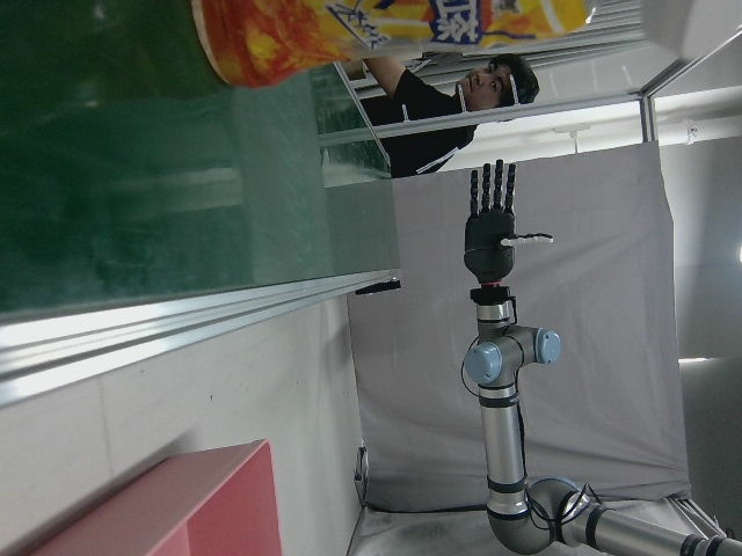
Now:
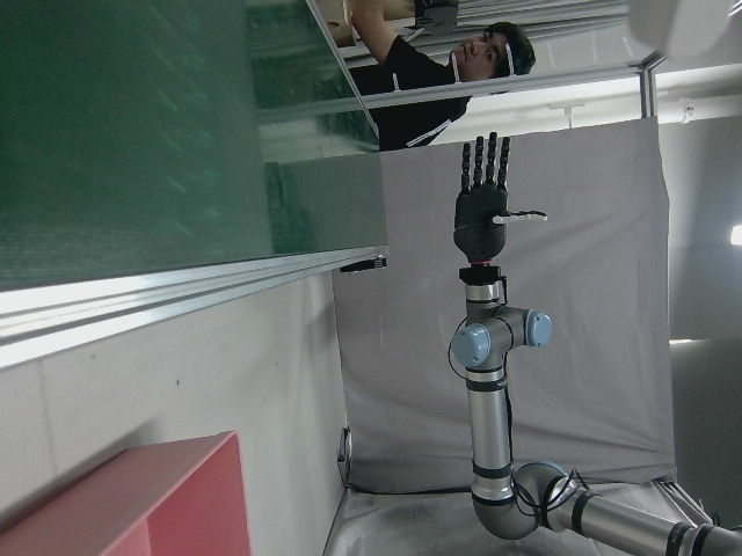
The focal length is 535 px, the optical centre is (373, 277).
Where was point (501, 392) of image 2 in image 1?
[513, 408]
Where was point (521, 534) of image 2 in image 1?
[536, 549]
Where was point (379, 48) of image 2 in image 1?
[388, 80]
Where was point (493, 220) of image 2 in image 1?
[501, 243]
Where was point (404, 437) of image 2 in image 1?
[418, 456]
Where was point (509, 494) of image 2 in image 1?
[523, 508]
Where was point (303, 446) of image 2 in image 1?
[322, 463]
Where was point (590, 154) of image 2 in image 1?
[594, 177]
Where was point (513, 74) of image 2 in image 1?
[517, 103]
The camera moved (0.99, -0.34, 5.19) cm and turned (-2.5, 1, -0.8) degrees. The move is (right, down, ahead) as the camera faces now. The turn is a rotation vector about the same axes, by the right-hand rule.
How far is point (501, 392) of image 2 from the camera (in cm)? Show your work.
In image 1: (513, 408)
Lens distortion: small
Without the rotation = (513, 408) rotated by (2.5, -1, 0.8) degrees = (500, 385)
Shift in y = 385 - 392 = -7 px, too small to triangulate
Depth by eye ≈ 106.2 cm
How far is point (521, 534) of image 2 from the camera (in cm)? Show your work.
In image 1: (536, 549)
Lens distortion: small
Without the rotation = (536, 549) rotated by (2.5, -1, 0.8) degrees = (519, 521)
Shift in y = 521 - 534 = -13 px
Pixels from centre = 521 - 277 = 244 px
Depth = (focal length * move down - pixels from centre * move ahead) / shift = (535 * (-0.34) - 244 * 5.19) / (-13) = (-181.9 - 1266.36) / (-13) = -1448.26 / (-13) = 111.4 cm
